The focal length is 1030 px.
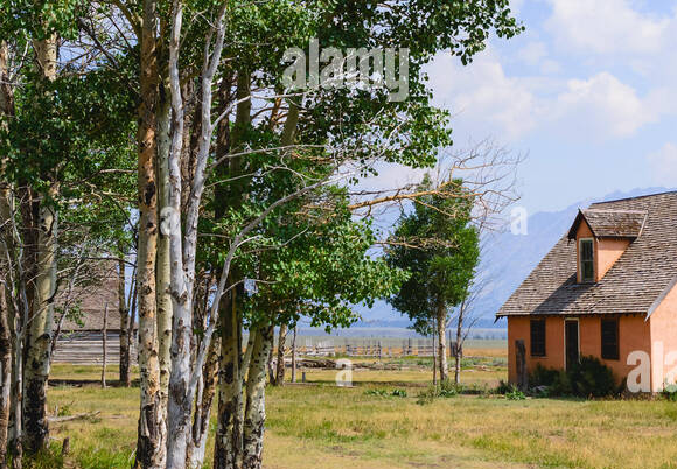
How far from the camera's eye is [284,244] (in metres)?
14.8

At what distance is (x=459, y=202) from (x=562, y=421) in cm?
1753

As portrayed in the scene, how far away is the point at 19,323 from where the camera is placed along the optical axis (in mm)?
19850

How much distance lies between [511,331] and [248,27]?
35.7m

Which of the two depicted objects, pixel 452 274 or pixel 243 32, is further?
pixel 452 274

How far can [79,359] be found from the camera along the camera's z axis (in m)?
66.9

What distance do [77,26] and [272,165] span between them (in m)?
3.63

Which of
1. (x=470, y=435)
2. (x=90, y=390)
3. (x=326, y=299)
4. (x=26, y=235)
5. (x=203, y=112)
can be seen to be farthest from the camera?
(x=90, y=390)

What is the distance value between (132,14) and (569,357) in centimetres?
3203

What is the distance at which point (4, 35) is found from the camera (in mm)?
14168

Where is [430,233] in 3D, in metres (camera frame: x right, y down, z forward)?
(3.82, -0.05, 43.03)

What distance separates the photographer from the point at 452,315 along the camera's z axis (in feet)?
189

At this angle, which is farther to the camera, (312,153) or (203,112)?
(312,153)

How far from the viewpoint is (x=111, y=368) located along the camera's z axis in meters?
66.0

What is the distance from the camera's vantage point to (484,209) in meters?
16.1

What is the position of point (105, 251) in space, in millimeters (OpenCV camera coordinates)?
(-5653, 389, 25163)

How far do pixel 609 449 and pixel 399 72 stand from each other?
12182mm

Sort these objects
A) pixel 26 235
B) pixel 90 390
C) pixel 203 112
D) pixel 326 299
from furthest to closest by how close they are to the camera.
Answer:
1. pixel 90 390
2. pixel 26 235
3. pixel 326 299
4. pixel 203 112

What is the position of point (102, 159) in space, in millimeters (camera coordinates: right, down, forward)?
(-3945, -1263, 17131)

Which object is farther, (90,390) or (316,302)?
(90,390)

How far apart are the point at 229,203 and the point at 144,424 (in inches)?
138

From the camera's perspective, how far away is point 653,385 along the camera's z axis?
129 feet

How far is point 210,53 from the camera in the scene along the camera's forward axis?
14.4 meters
